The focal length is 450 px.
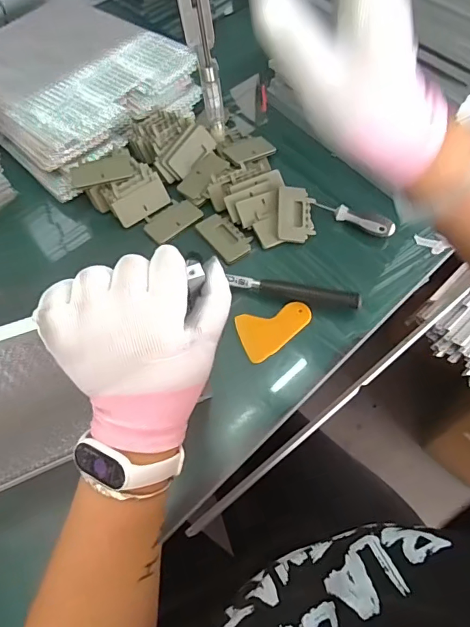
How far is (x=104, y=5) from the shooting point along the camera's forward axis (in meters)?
0.96

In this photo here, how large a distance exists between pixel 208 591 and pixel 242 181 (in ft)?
2.04

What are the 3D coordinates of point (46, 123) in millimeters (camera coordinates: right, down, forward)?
(-270, -272, 642)

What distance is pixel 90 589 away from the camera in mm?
304

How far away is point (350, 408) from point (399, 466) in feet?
0.63

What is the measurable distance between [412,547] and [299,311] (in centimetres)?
35.8

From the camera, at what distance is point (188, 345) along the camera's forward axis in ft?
0.93

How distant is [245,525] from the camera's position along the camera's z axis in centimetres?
69.7

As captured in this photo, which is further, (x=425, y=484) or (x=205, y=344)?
(x=425, y=484)

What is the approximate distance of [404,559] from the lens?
27.7 cm

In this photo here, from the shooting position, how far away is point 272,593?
306mm

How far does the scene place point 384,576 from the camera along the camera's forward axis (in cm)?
27.7

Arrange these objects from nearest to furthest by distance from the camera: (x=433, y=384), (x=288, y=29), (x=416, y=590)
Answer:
(x=288, y=29) → (x=416, y=590) → (x=433, y=384)

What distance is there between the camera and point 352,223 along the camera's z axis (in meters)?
0.67

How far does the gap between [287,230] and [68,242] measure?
2.996 feet

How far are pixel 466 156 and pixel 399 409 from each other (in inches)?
52.39

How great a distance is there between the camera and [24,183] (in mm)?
718

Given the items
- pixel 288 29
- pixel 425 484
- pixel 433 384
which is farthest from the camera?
pixel 433 384

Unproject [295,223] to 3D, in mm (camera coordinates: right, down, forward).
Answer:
(88, -131, 655)

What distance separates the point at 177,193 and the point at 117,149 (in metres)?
0.11

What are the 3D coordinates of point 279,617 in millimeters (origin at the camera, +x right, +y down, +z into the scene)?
(29, 197, 290)

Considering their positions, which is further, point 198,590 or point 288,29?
point 198,590

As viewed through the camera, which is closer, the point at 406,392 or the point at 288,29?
the point at 288,29
